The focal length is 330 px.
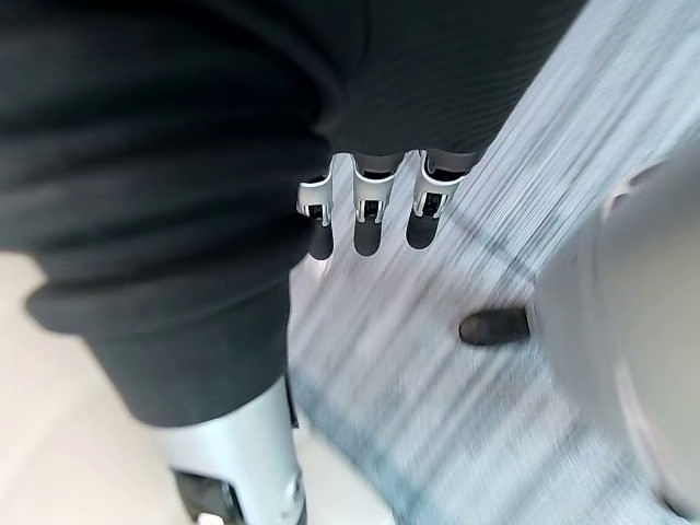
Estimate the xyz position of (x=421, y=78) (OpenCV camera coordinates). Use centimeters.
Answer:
(1.5, -3.8, 6.3)

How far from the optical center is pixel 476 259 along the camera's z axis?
1.836 ft

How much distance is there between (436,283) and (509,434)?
0.267 m

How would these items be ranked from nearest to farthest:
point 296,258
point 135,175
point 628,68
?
1. point 135,175
2. point 296,258
3. point 628,68

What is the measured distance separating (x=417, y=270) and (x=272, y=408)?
54.4 cm

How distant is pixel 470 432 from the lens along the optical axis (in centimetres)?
55.0

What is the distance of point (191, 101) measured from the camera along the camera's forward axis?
0.044 m

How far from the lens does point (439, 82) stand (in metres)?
0.065

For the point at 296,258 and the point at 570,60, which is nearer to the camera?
the point at 296,258

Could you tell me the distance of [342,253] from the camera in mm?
648

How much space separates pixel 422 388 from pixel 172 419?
57.1 cm

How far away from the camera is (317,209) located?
15.3cm

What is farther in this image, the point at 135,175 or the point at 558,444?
the point at 558,444

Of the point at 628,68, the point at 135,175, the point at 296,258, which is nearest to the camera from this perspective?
the point at 135,175

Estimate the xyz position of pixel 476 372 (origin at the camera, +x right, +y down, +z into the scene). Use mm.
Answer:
(224, 159, 552)

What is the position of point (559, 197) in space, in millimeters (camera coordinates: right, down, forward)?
(342, -126, 519)

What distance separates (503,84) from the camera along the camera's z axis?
6.8 cm

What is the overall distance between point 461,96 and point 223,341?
6.8 centimetres

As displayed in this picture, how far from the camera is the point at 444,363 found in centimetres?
57.0

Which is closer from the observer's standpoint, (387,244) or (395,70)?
(395,70)

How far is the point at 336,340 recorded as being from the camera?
2.108ft

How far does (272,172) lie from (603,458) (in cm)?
65.8
